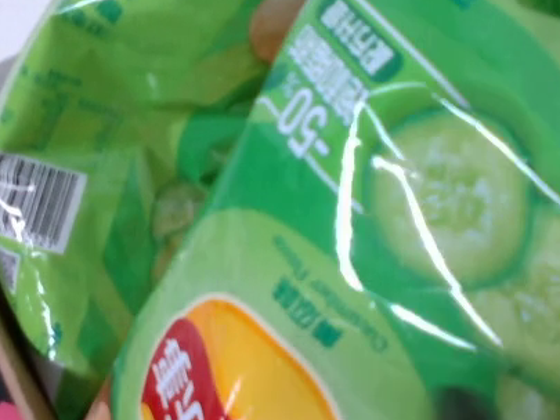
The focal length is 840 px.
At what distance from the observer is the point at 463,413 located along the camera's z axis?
0.339 feet

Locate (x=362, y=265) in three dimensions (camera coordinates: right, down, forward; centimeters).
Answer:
(1.4, 1.0, 14.4)

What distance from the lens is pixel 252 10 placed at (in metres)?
0.246

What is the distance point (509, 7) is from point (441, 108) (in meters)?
0.020

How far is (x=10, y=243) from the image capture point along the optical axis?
28.1 cm

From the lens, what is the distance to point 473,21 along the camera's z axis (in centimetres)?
14.0

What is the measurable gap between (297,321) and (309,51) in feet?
0.162

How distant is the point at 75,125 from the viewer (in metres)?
0.272

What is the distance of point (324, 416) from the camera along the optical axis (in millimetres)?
145

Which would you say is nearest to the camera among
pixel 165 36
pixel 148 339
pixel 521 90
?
pixel 521 90

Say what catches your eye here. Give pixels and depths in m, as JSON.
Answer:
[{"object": "bag", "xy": [393, 285], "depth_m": 0.140}]

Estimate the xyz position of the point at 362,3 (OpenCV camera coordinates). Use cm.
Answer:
(1.5, -3.6, 14.9)

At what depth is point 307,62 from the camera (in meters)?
0.154

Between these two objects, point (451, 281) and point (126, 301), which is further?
point (126, 301)

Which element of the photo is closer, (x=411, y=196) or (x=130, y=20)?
(x=411, y=196)

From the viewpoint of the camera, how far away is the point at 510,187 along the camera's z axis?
131mm

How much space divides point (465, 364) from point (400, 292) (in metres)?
0.016
